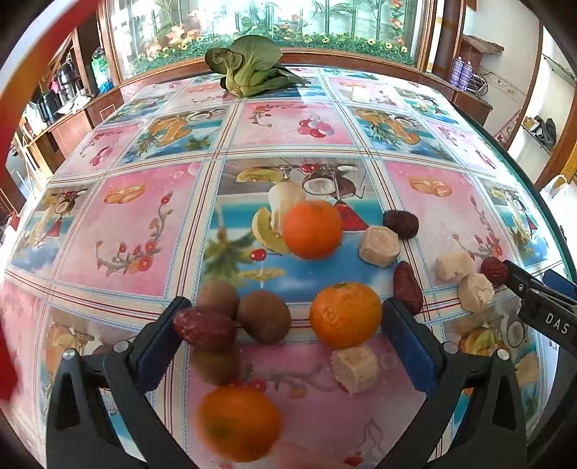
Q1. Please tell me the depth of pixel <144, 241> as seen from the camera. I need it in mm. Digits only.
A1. 135

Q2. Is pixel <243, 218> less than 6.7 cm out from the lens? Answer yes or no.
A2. no

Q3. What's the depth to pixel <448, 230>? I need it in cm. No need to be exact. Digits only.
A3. 14

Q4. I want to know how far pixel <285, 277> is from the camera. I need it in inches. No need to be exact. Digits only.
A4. 5

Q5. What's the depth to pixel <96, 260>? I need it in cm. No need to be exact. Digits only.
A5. 12

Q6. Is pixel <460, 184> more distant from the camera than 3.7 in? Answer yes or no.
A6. yes

